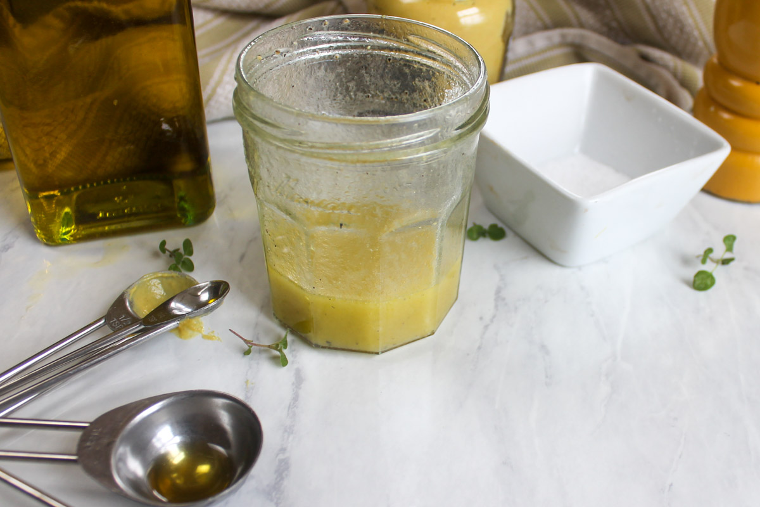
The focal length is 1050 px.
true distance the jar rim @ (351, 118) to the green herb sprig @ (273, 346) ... 3.5 inches
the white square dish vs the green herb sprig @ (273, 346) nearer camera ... the green herb sprig
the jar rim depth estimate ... 11.6 inches
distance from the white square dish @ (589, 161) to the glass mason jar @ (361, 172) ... 6.2 inches
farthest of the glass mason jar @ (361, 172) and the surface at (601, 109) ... the surface at (601, 109)
